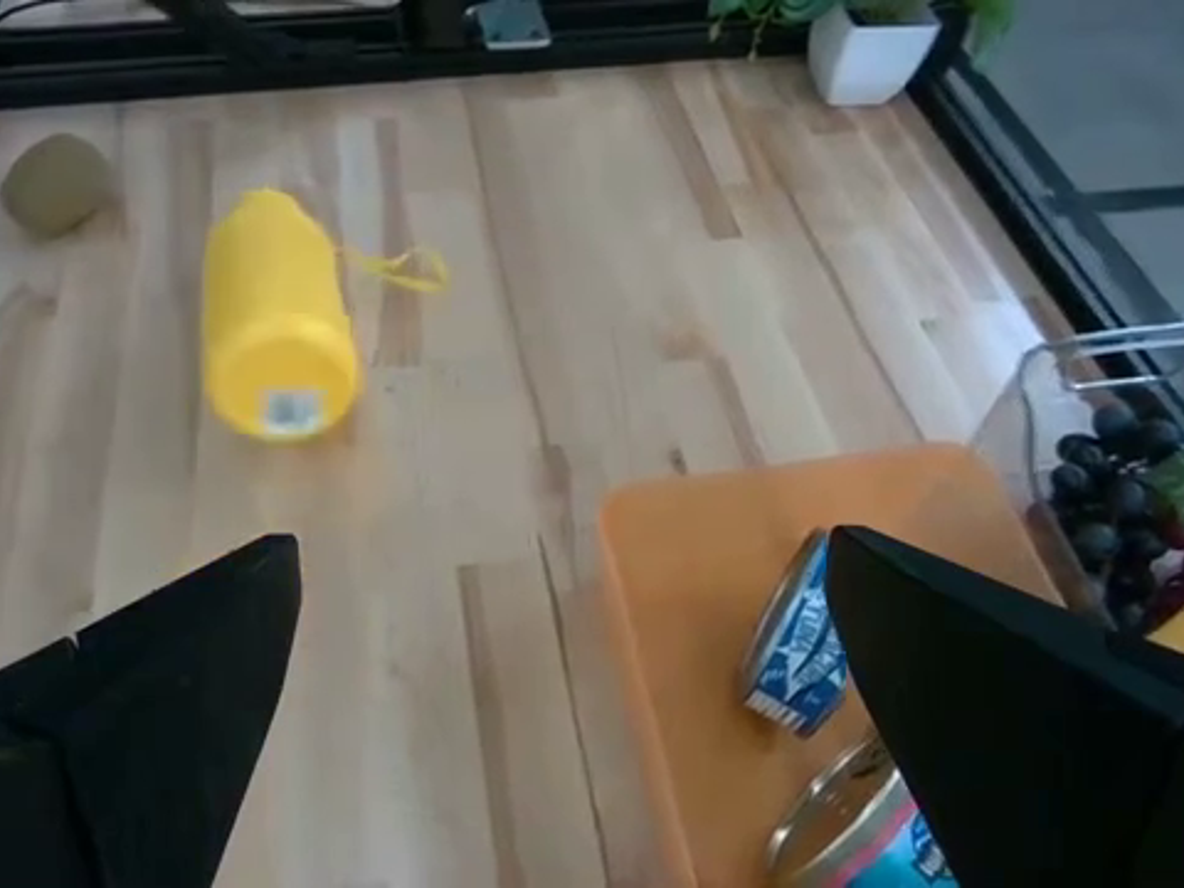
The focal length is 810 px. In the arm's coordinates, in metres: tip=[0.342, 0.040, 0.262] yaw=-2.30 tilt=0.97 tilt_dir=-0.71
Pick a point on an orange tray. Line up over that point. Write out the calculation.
Orange tray: pixel (696, 617)
Going straight down, the gripper lands at: (547, 853)
Gap right in the image ≈ 0.074 m
Gap up in the image ≈ 0.103 m
Image right, in the arm's axes = (cos(yaw), sin(yaw)) = (cos(-2.30), sin(-2.30)) = (-0.666, -0.746)
Image up, in the arm's axes = (-sin(yaw), cos(yaw)) = (0.746, -0.666)
Move = gap right × image right + gap up × image up = 0.074 × (-0.666, -0.746) + 0.103 × (0.746, -0.666) = (0.028, -0.124) m
Target = tip + move = (0.342, 0.040) + (0.028, -0.124) = (0.370, -0.084) m
Length of the move = √(0.028² + (-0.124)²) = 0.127 m
Lined up to begin with (within 0.02 m)? 0.127 ≥ 0.02, so no
